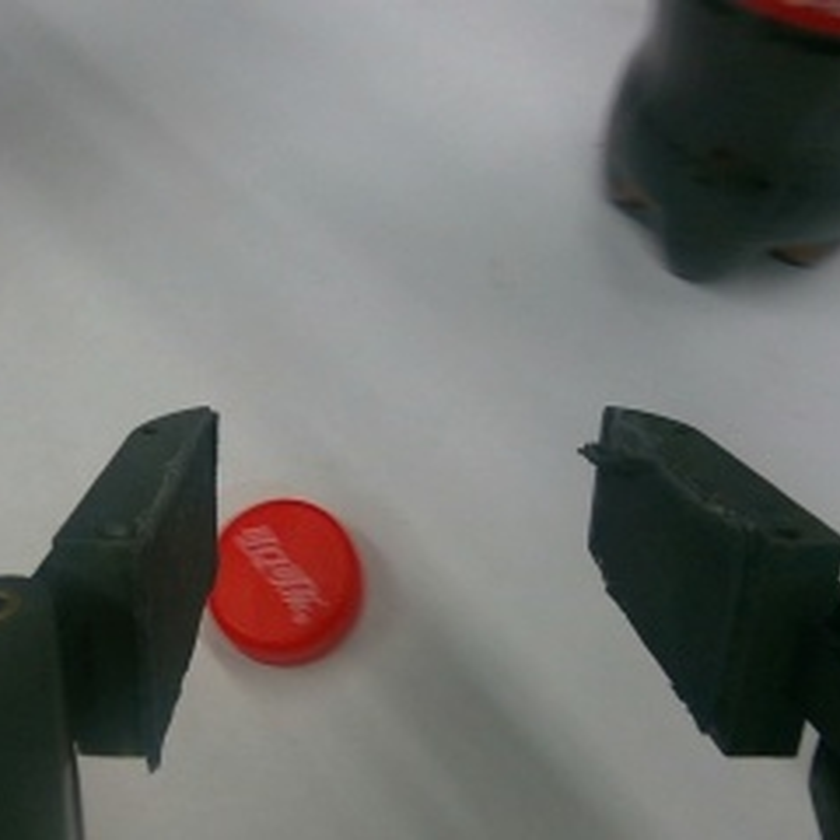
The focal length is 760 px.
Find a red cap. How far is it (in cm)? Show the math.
Location: (285, 582)
Edge pixels: (287, 498), (287, 663)
Size in the image = 663 - 498 = 165 px
Actual size: about 3.1 cm
Depth = focal length * actual size / size in the image = 760 * 3.1 / 165 = 14.3 cm
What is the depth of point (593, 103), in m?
0.20
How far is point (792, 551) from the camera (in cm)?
6.2
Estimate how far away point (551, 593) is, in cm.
14.3
